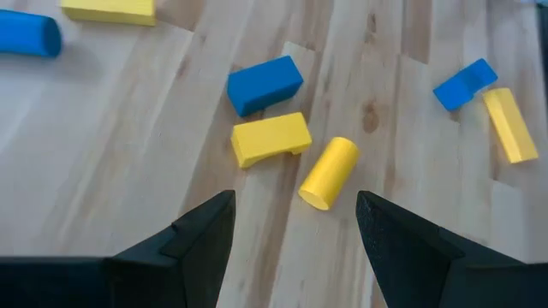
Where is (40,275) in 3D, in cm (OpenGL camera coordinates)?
(-3.0, -1.5, -3.4)

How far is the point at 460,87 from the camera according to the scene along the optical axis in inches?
11.62

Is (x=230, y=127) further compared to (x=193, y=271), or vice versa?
(x=230, y=127)

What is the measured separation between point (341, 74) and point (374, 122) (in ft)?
0.206

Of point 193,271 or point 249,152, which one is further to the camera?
point 249,152

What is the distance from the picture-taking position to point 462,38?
0.357 metres

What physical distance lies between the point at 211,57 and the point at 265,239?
0.567ft

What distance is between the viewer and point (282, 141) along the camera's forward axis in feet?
0.739

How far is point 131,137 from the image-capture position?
0.733 ft

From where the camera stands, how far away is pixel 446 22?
0.359 m

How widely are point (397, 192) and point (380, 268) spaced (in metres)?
0.200

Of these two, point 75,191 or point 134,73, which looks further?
point 134,73

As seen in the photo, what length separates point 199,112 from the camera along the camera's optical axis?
244 millimetres

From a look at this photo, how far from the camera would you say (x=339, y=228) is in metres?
0.246

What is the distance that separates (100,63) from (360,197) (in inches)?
9.52

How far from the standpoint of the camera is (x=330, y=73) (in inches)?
11.47

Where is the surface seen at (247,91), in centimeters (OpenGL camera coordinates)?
(-2.3, 5.3, -22.9)

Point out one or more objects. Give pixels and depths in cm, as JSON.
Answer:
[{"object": "blue block", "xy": [264, 84], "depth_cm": 23.5}, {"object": "yellow cylinder", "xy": [329, 174], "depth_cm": 23.0}, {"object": "yellow block", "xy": [271, 138], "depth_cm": 22.3}]
